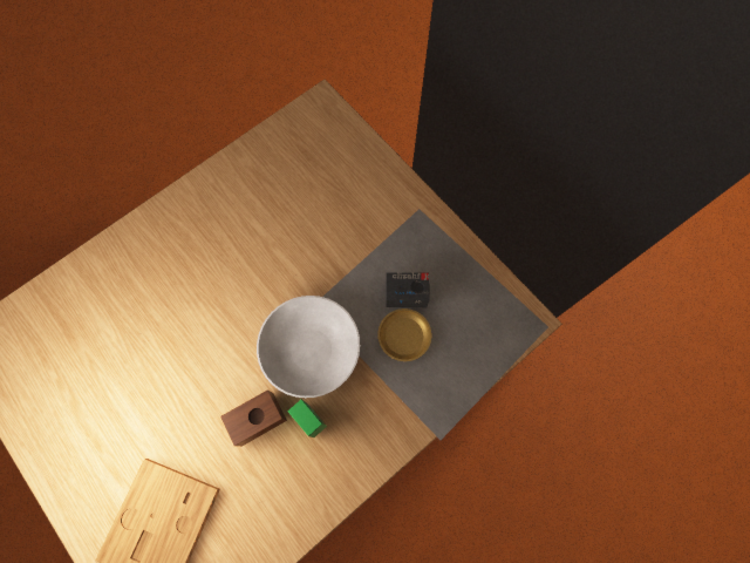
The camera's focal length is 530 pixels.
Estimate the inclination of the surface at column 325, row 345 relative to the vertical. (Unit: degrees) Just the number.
90
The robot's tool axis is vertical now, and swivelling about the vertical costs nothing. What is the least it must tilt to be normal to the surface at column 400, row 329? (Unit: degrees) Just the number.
0
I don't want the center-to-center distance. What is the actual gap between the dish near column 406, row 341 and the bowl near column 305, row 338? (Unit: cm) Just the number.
4
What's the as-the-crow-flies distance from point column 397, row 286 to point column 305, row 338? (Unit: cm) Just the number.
19
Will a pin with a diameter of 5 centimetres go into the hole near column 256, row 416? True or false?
false
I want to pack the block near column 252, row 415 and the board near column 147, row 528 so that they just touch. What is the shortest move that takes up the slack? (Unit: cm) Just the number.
7
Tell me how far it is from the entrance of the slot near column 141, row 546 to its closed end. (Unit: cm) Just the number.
1
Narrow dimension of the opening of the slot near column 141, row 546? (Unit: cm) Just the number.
2
